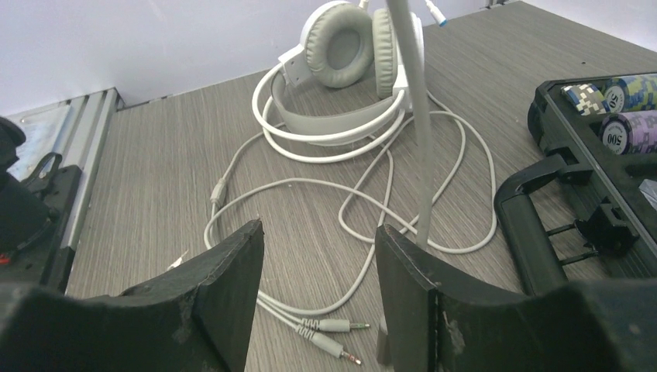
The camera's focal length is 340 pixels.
For someone facing the lens head-on, which arm, right or left, could reach the black case @ (600,176) without crossing their body?
left
To slide the black case @ (600,176) toward the centre of the photo, which side of it should I push, left or right?
right
